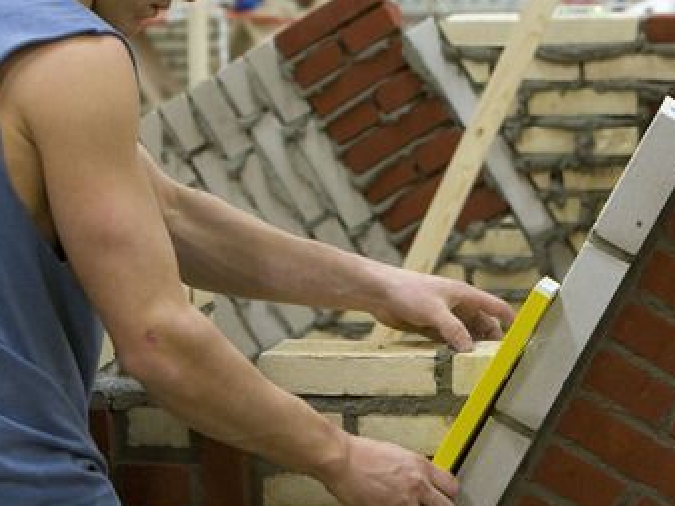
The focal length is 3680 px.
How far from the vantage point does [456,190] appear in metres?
7.00

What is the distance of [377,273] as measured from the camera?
197 inches

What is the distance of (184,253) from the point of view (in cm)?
499

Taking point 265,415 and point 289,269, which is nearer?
point 265,415

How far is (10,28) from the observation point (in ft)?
13.3

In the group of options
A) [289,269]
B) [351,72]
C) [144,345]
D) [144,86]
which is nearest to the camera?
[144,345]

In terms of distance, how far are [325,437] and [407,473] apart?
23 centimetres

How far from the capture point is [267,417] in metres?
4.23

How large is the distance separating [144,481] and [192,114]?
184 inches

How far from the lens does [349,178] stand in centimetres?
983

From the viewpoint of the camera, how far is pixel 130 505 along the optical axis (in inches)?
204

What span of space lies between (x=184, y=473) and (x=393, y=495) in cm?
70

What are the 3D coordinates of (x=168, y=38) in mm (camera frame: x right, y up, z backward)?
(-1050, 1328, -22848)

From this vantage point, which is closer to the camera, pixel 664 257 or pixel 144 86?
pixel 664 257

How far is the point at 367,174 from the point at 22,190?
5.72 m

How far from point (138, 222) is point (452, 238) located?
18.9ft

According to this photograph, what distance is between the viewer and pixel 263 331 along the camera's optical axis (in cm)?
986

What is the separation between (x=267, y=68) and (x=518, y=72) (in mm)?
2858

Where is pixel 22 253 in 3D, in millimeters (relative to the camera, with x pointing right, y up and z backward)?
(-352, -1, -4124)

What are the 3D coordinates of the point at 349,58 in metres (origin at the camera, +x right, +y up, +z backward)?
(0.03, 0.52, -9.77)

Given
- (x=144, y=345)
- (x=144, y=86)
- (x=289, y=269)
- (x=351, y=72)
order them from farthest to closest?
(x=144, y=86), (x=351, y=72), (x=289, y=269), (x=144, y=345)

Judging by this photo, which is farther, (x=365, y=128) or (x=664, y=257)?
(x=365, y=128)

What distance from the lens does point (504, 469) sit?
473 centimetres
